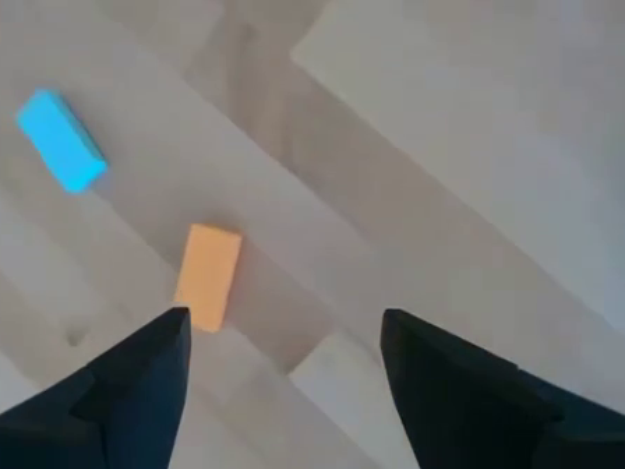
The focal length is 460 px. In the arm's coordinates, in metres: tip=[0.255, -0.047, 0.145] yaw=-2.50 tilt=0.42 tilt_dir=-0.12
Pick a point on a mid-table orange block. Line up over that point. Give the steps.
Mid-table orange block: at (208, 277)
Going straight down, the gripper lands at: (350, 263)
Error right in the picture: about -0.081 m
Error up in the picture: about -0.010 m
Picture right, in the arm's axes = (cos(yaw), sin(yaw)) = (cos(-2.50), sin(-2.50)) = (-0.801, -0.598)
Picture up, in the arm's axes = (-sin(yaw), cos(yaw)) = (0.598, -0.801)
Move = error right * picture right + error up * picture up = -0.081 * (-0.801, -0.598) + (-0.010) * (0.598, -0.801) = (0.059, 0.056) m
Target = tip + move = (0.255, -0.047) + (0.059, 0.056) = (0.314, 0.009) m
Length of the move = sqrt(0.059^2 + 0.056^2) = 0.081 m
Lined up before the move (within 0.02 m)? 0.081 >= 0.02, so no
